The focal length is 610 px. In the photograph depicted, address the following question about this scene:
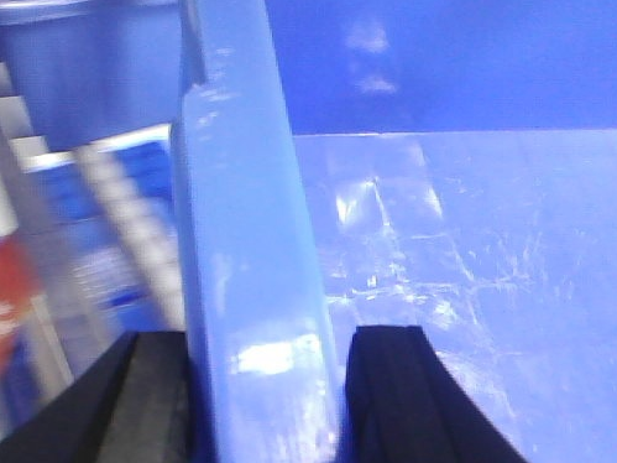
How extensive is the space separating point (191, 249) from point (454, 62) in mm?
231

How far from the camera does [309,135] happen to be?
34.0cm

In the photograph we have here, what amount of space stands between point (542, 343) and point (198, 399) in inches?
9.75

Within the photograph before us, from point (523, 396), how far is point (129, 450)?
246mm

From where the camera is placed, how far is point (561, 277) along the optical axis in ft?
1.073

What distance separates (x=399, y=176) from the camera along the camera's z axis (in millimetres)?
333

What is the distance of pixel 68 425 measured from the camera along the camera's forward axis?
0.262 feet

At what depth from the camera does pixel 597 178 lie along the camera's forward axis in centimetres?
36.1

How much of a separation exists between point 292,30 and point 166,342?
205mm

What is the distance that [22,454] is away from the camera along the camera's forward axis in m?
0.074

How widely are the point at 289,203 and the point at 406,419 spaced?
4.0 cm

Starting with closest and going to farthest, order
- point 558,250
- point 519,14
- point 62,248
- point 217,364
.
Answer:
1. point 217,364
2. point 519,14
3. point 558,250
4. point 62,248

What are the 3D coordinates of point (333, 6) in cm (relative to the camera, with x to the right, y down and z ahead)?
(1.1, -9.7, 26.0)

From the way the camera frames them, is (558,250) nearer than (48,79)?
Yes

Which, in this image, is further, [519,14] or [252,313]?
[519,14]

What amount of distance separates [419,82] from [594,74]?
0.095 metres

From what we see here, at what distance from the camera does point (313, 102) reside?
317 millimetres

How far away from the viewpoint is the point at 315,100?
0.316 meters

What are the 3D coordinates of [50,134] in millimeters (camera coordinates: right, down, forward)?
(-245, -92, 560)

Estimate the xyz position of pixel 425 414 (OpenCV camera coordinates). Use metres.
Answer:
(0.016, 0.024, 0.086)

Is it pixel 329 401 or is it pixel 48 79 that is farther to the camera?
pixel 48 79

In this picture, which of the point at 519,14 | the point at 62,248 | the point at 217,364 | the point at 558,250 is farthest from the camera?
the point at 62,248

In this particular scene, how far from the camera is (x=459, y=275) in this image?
0.315 m
